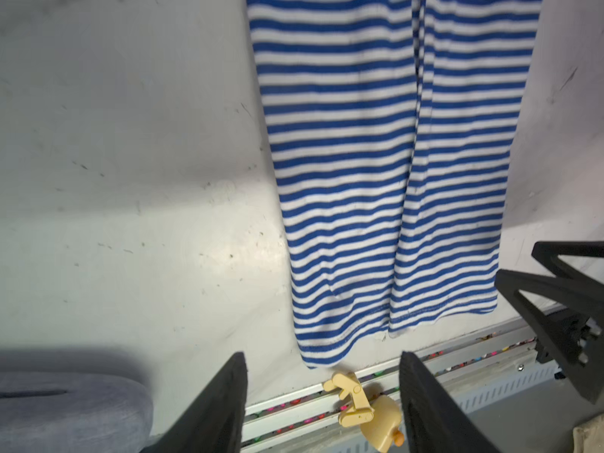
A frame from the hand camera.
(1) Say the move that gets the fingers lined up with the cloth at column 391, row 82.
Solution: 1.7 in to the right / 3.5 in up
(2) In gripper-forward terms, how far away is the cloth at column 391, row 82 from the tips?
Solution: 4.5 in
